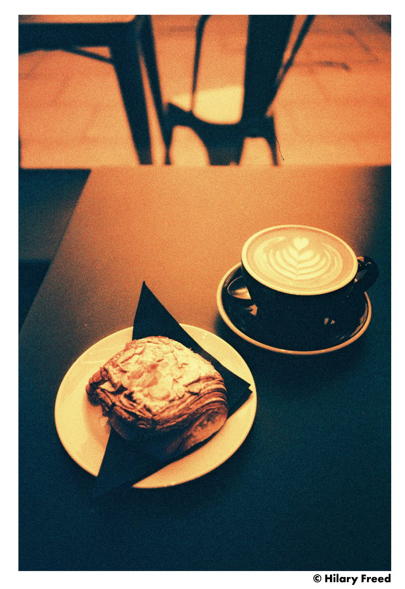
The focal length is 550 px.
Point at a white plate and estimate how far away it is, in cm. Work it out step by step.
Location: (95, 427)
Edge pixels: (54, 409), (252, 416)
Apparent size = sqrt((252 - 54)**2 + (416 - 409)**2) = 198 px
Actual size ~ 17.8 cm
Distance = focal length * actual size / apparent size = 550 * 17.8 / 198 = 49.4 cm
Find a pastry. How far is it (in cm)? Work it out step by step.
Location: (160, 395)
Edge pixels: (94, 374), (226, 416)
Apparent size = sqrt((226 - 94)**2 + (416 - 374)**2) = 139 px
Actual size ~ 12.3 cm
Distance = focal length * actual size / apparent size = 550 * 12.3 / 139 = 48.7 cm
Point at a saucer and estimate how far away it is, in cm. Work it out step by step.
Location: (269, 340)
Edge pixels: (219, 311), (364, 332)
Apparent size = sqrt((364 - 219)**2 + (332 - 311)**2) = 147 px
Actual size ~ 15.6 cm
Distance = focal length * actual size / apparent size = 550 * 15.6 / 147 = 58.4 cm
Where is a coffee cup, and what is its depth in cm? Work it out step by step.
Location: (303, 279)
Edge pixels: (242, 274), (373, 283)
Apparent size = sqrt((373 - 242)**2 + (283 - 274)**2) = 131 px
Actual size ~ 13.8 cm
Distance = focal length * actual size / apparent size = 550 * 13.8 / 131 = 57.9 cm
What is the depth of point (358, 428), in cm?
52.6
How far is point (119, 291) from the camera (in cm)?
67.8
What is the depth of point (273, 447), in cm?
51.2
